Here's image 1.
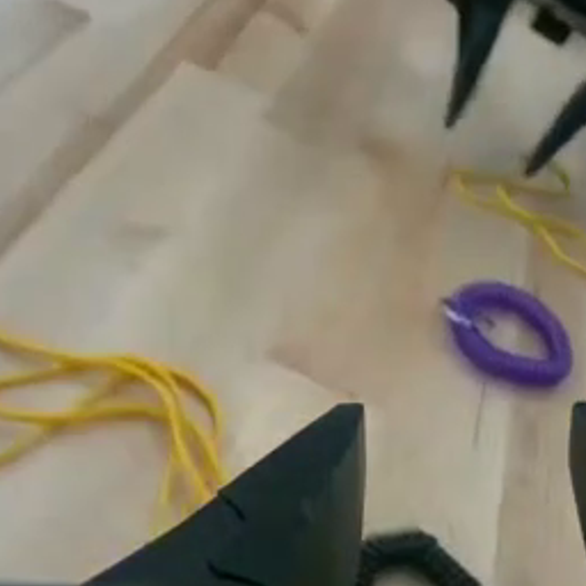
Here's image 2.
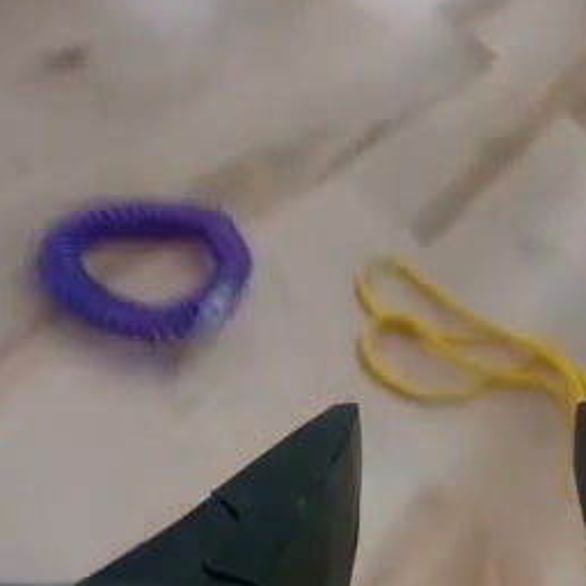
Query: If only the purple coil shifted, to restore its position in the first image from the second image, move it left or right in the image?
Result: right
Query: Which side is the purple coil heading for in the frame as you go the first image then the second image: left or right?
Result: left
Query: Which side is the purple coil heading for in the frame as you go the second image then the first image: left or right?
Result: right
